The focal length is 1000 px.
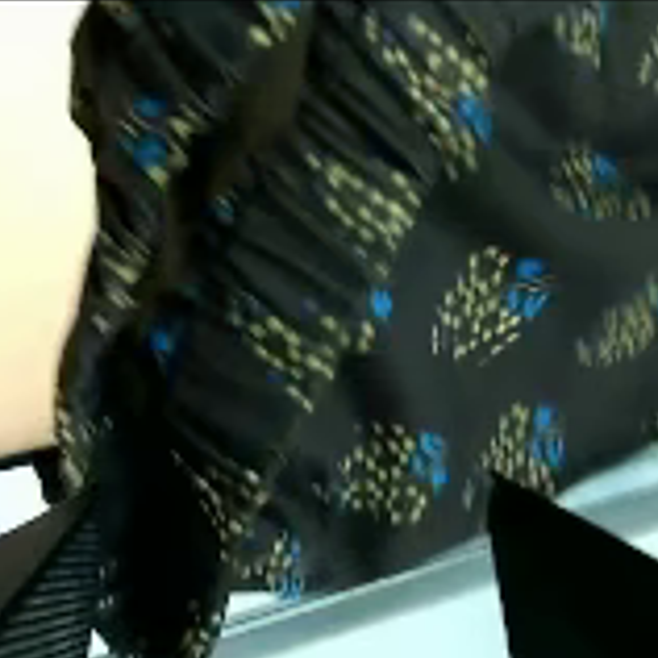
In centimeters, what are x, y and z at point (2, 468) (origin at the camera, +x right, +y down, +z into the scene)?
(-7.7, 3.3, 23.2)

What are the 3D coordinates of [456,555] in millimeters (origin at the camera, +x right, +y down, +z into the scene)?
(39, 70, 307)

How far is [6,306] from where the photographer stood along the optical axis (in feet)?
0.72

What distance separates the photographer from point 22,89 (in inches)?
7.98

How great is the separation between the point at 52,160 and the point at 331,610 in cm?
15.4

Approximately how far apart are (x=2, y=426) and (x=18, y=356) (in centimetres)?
1.8

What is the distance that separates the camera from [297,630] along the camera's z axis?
0.29 m

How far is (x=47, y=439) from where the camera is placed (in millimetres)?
235

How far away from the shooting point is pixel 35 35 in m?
0.20

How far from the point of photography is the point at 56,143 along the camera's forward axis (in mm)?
210

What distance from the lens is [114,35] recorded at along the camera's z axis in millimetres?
194

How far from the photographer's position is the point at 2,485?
23.3 centimetres

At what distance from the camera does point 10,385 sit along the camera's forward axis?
0.23 meters

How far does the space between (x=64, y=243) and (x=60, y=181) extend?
14 mm

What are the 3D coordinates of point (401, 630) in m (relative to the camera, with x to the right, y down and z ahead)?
(0.022, 0.093, 0.306)

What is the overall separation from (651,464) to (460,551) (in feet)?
0.25
